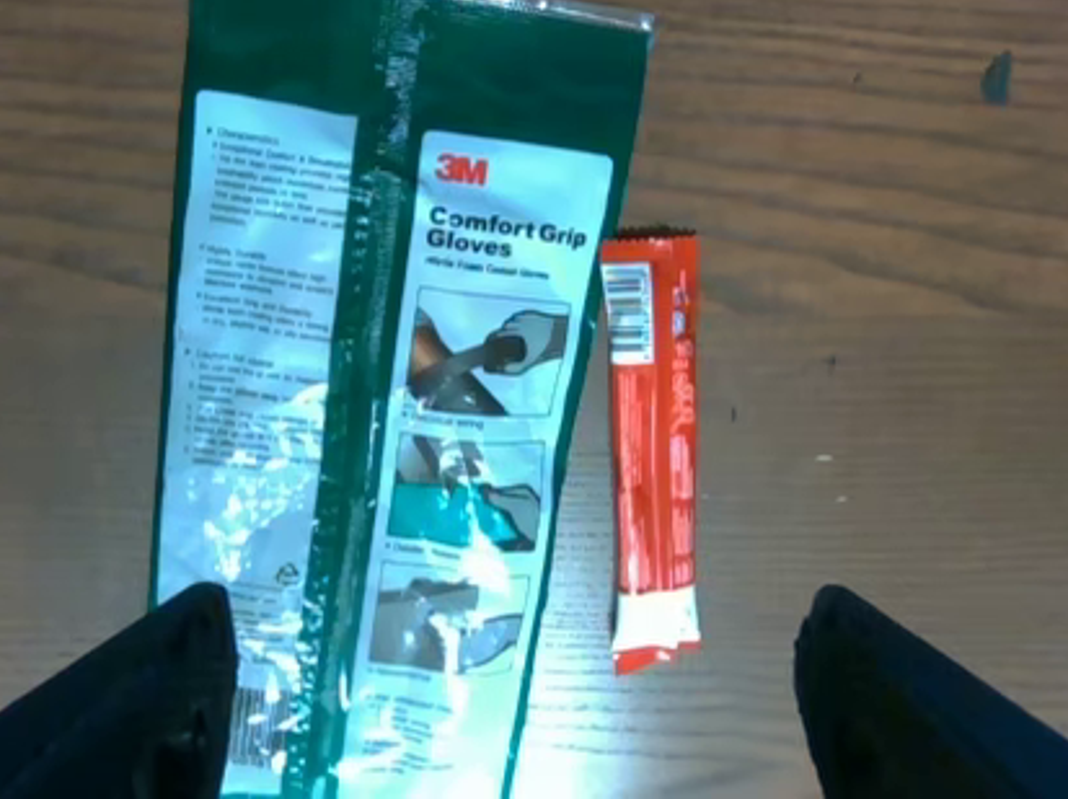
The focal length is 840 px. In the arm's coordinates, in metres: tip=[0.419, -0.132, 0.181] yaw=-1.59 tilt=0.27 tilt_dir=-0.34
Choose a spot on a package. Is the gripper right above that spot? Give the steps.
Package: pixel (376, 360)
Going straight down, the gripper lands at: (460, 332)
Gap right in the image ≈ -0.027 m
Gap up in the image ≈ -0.010 m
Image right, in the arm's axes = (cos(yaw), sin(yaw)) = (cos(-1.59), sin(-1.59)) = (-0.019, -1.000)
Image up, in the arm's axes = (-sin(yaw), cos(yaw)) = (1.000, -0.019)
Move = gap right × image right + gap up × image up = -0.027 × (-0.019, -1.000) + (-0.010) × (1.000, -0.019) = (-0.009, 0.027) m
Goal = tip + move = (0.419, -0.132) + (-0.009, 0.027) = (0.410, -0.105) m
Length of the move = √((-0.009)² + 0.027²) = 0.028 m
Lined up (within 0.02 m)? 0.028 ≥ 0.02, so no
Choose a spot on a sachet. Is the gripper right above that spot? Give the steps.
Sachet: pixel (652, 438)
Going straight down, the gripper lands at: (460, 332)
Gap right in the image ≈ 0.065 m
Gap up in the image ≈ -0.039 m
Image right, in the arm's axes = (cos(yaw), sin(yaw)) = (cos(-1.59), sin(-1.59)) = (-0.019, -1.000)
Image up, in the arm's axes = (-sin(yaw), cos(yaw)) = (1.000, -0.019)
Move = gap right × image right + gap up × image up = 0.065 × (-0.019, -1.000) + (-0.039) × (1.000, -0.019) = (-0.040, -0.064) m
Goal = tip + move = (0.419, -0.132) + (-0.040, -0.064) = (0.379, -0.196) m
Length of the move = √((-0.040)² + (-0.064)²) = 0.075 m
Lined up (within 0.02 m)? 0.075 ≥ 0.02, so no
